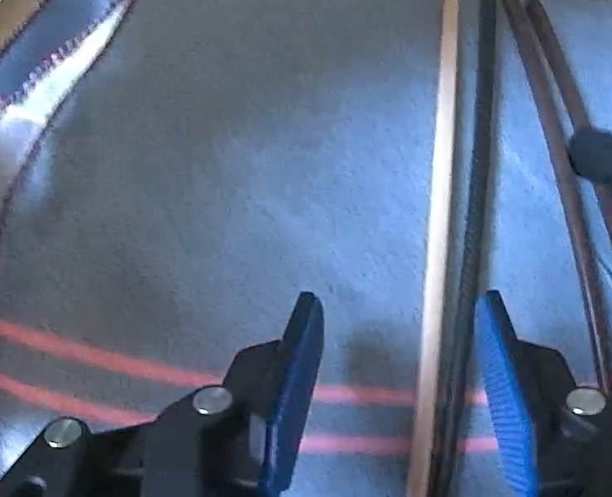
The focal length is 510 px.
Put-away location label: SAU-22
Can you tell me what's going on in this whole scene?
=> A gripper with two dark fingers, blue on their inner sides, is held open above a blue-grey surface marked with two reddish stripes. A pale stick and a dark one lie side by side and run down between the fingers. Brown cord-like strips are on the right, and a stitched fabric edge shows in the top left corner.
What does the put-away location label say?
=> The put-away location label says SAU-22.
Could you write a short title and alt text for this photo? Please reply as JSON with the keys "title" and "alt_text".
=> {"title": "Gripper Over Two Thin Sticks", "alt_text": "A black and blue gripper reaches over a blue-grey surface with reddish stripes, where a pale stick and a dark stick lie side by side."}
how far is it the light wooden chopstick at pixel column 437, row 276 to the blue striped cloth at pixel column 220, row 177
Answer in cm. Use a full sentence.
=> From the light wooden chopstick at pixel column 437, row 276 to the blue striped cloth at pixel column 220, row 177 it is 7.3 centimetres.
